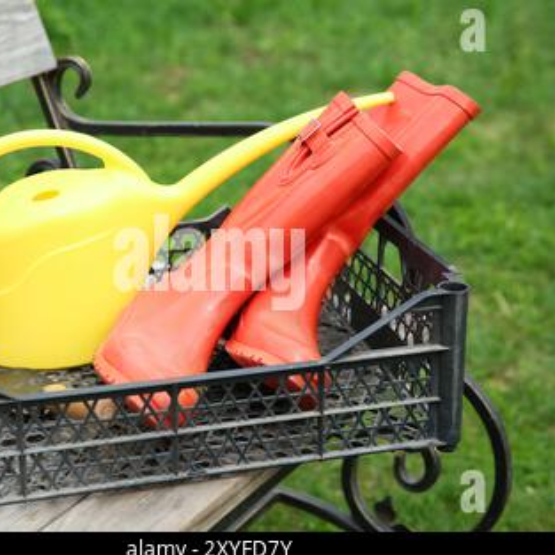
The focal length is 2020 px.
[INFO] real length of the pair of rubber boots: 43 cm
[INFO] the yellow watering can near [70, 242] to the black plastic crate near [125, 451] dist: 20 cm
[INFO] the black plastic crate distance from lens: 187 cm
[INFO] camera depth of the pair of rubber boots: 192 cm
